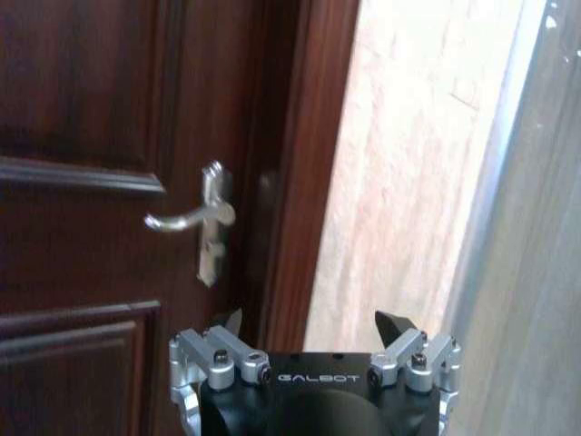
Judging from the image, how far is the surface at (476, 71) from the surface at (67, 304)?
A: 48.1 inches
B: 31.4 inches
B
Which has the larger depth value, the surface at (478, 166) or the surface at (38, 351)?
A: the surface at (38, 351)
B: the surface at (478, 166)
B
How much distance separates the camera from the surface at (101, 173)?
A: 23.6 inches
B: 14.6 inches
B
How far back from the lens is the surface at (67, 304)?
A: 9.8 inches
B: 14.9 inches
B
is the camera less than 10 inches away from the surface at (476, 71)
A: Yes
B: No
B
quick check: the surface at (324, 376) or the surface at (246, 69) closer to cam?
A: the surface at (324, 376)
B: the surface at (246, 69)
A
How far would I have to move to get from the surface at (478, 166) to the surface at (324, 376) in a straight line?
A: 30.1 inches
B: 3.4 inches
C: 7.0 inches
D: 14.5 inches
A
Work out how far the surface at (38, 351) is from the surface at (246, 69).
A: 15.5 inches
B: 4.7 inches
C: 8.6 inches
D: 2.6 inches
A
